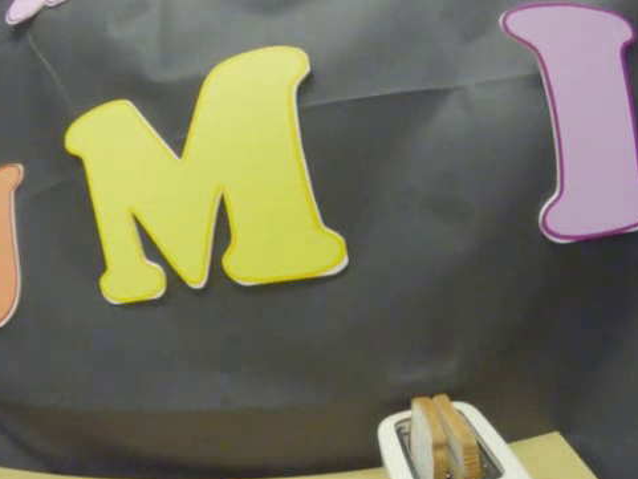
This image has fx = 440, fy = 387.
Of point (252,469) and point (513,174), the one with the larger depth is point (252,469).
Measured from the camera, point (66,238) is 519mm away.
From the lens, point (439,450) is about 341mm away.
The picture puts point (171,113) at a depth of 483mm.
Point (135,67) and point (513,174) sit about 461mm from each other.
